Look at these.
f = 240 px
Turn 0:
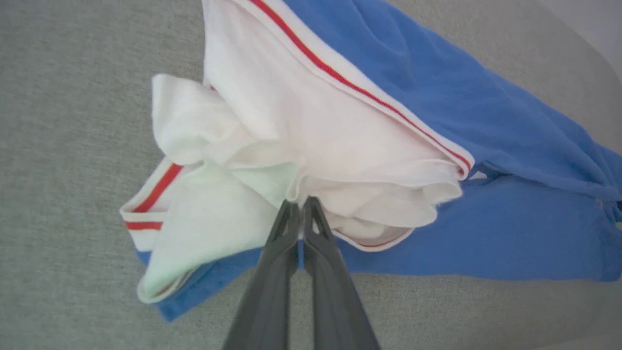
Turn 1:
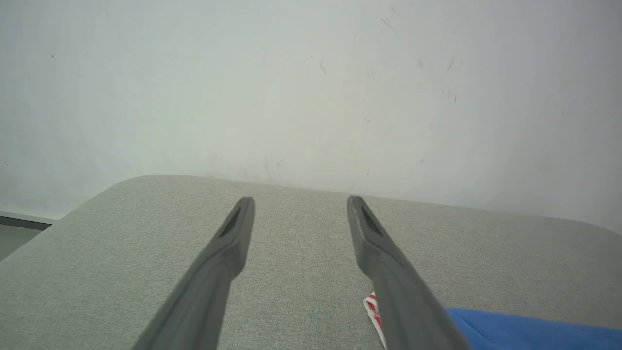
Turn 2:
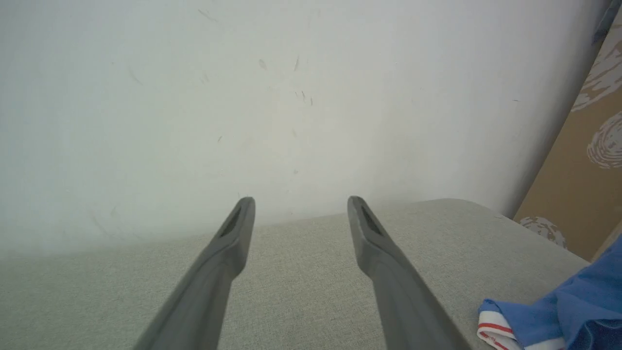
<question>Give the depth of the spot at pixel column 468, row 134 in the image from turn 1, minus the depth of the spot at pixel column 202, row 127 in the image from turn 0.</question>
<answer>18.2in.</answer>
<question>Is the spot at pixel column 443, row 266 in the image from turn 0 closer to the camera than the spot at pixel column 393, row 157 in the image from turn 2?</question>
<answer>Yes.</answer>
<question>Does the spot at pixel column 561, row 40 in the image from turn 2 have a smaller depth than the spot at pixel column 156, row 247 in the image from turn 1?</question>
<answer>No.</answer>
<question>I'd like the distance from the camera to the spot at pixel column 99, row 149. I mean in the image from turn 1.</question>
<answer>26.1in.</answer>
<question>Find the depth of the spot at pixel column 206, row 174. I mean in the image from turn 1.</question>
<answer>26.5in.</answer>
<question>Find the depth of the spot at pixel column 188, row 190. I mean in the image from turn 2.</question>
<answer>19.1in.</answer>
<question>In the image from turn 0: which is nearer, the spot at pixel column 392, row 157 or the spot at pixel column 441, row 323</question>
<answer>The spot at pixel column 392, row 157.</answer>
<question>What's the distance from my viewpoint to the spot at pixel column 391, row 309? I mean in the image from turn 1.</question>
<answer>2.4in.</answer>
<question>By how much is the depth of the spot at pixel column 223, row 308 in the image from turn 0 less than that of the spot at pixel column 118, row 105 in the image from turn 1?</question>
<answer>18.8in.</answer>
